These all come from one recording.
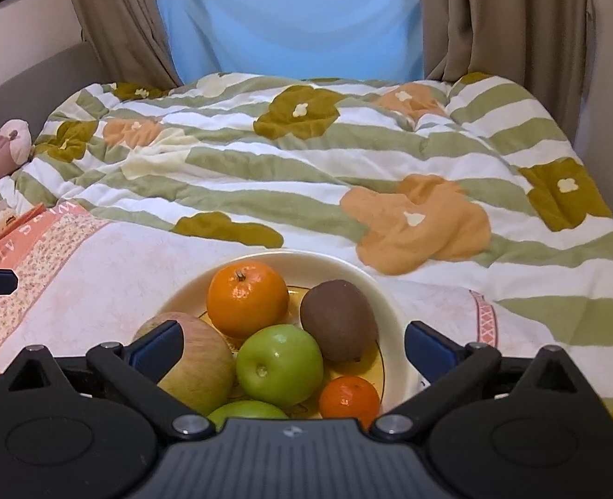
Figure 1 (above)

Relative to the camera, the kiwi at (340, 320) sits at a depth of 22 cm.
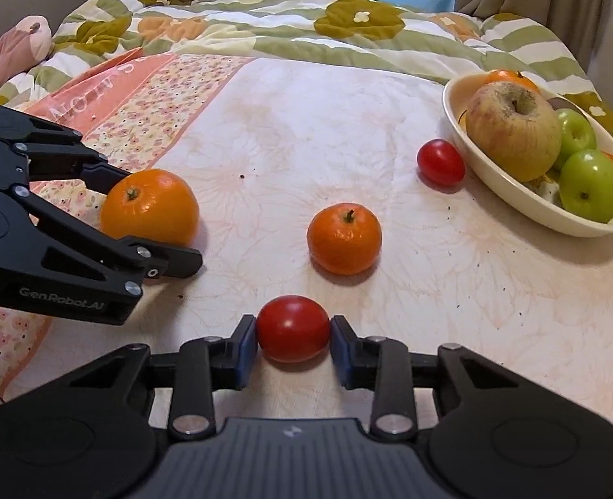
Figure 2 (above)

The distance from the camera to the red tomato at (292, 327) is 13 cm.
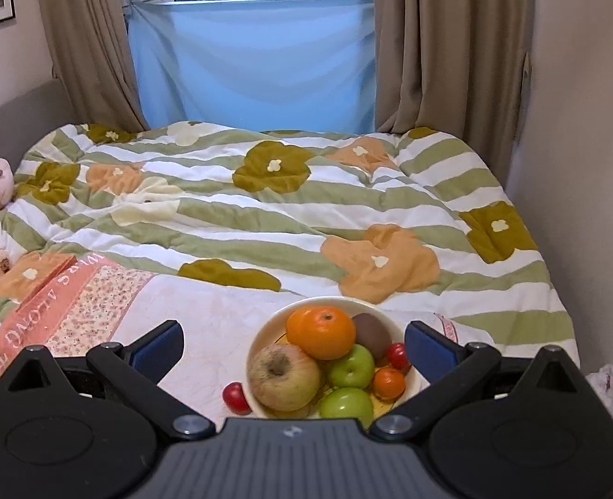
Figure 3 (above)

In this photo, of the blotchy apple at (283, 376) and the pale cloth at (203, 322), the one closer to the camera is the blotchy apple.
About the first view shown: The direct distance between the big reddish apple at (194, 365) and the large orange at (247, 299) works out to 6 cm.
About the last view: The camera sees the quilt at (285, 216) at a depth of 92 cm.
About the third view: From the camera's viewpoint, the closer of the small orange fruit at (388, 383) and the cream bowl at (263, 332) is the small orange fruit.
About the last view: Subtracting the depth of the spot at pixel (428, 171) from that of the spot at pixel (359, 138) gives 17 cm.
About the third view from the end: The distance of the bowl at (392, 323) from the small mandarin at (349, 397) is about 6 cm.
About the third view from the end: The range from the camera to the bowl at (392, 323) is 23 cm.
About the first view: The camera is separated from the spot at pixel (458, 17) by 78 cm.
